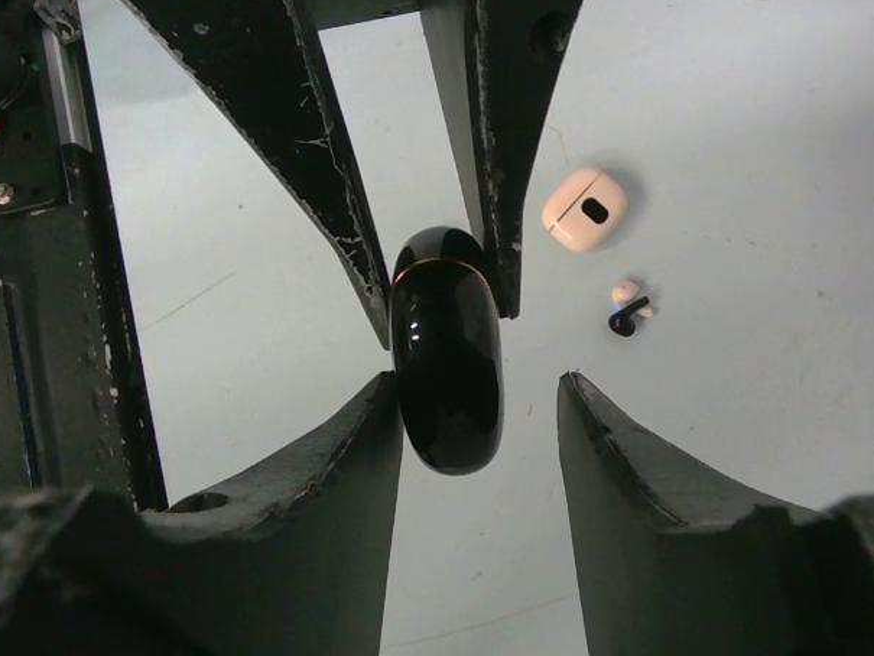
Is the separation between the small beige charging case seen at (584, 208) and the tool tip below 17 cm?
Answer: no
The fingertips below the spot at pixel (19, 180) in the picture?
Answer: yes
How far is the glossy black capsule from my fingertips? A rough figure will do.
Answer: about 3 cm
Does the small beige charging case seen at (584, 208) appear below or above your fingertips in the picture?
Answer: above
